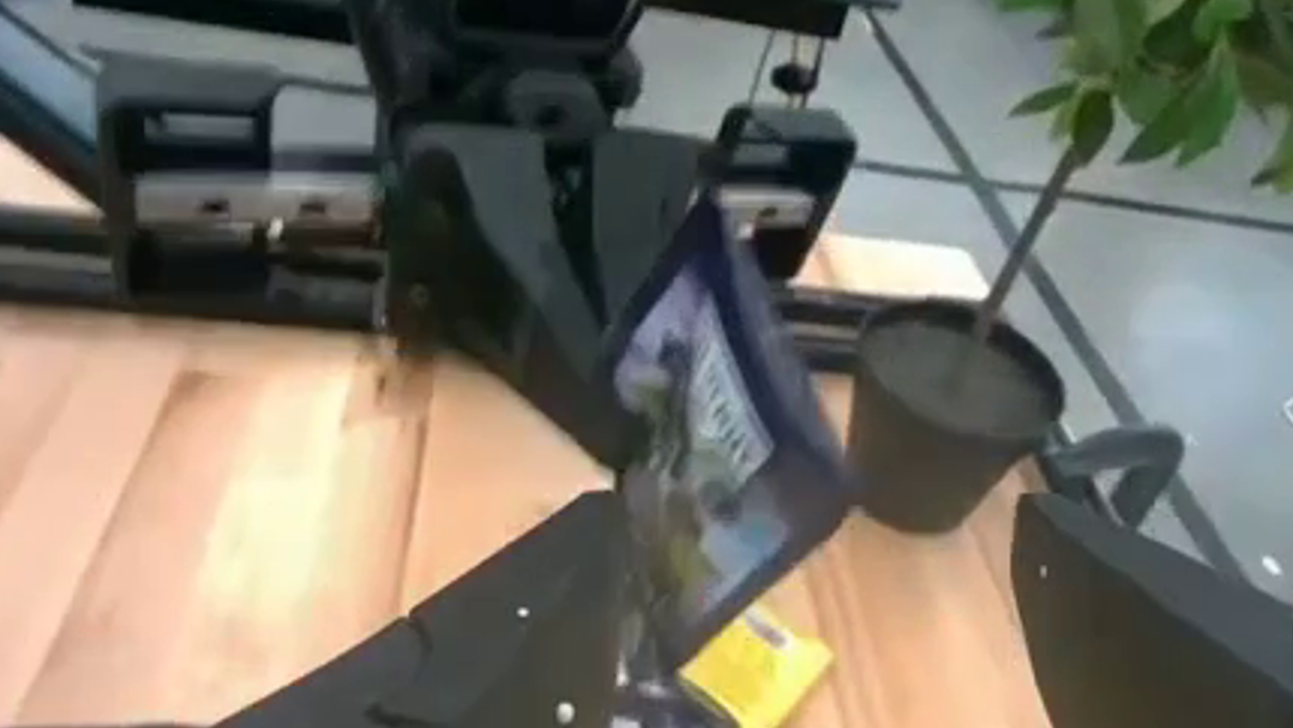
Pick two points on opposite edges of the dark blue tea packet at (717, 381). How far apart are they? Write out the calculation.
Physical size ≈ 6.5 cm
Edge pixels: (688, 215), (755, 597)
Size in the image = √((755 - 688)² + (597 - 215)²) = 388 px
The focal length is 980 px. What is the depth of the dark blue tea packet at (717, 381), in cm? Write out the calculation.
Distance from the camera = focal length · physical size / size in the image = 980 · 6.5 / 388 = 16.4 cm
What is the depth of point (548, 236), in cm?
21.1
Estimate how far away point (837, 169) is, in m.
0.283
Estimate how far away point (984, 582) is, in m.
0.552
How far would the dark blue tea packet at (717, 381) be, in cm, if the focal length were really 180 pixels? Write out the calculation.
Distance from the camera = focal length · physical size / size in the image = 180 · 6.5 / 388 = 3.0 cm
